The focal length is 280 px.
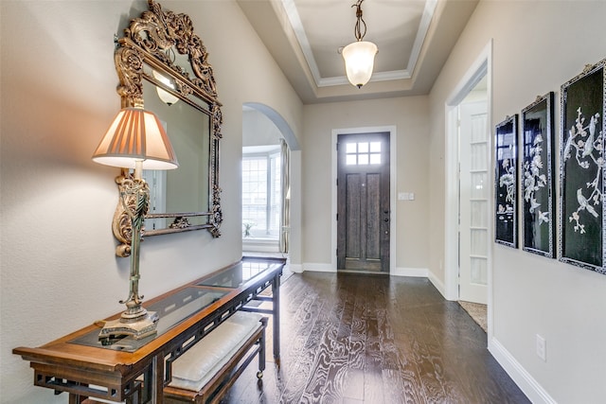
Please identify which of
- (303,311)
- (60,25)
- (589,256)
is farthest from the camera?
(303,311)

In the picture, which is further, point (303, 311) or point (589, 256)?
point (303, 311)

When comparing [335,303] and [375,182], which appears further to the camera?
[375,182]

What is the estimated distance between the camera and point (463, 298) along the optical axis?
134 inches

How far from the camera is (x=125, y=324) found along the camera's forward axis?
96 centimetres

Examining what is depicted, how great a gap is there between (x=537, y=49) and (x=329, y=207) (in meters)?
3.48

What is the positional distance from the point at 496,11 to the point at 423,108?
2.46 meters

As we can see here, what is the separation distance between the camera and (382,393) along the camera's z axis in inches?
67.9

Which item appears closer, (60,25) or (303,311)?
(60,25)

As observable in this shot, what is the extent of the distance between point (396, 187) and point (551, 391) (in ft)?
11.0

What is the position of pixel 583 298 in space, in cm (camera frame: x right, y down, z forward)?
(129, 44, 130)

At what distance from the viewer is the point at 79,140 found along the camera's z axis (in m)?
1.10

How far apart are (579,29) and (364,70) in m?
1.46

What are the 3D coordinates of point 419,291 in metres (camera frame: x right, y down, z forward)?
(1.55, 1.19, 3.76)

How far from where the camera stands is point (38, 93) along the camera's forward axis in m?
0.97

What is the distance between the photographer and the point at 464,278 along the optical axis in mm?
3410

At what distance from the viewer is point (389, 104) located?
4.70 meters

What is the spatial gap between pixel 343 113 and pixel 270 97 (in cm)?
194

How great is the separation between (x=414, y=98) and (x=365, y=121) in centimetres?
85

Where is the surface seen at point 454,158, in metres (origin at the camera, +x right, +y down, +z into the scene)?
(1.86, -0.53, 3.46)

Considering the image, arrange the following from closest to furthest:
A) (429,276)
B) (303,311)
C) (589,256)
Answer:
(589,256) < (303,311) < (429,276)

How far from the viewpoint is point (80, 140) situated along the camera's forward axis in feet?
3.62

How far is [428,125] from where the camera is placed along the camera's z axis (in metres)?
4.52
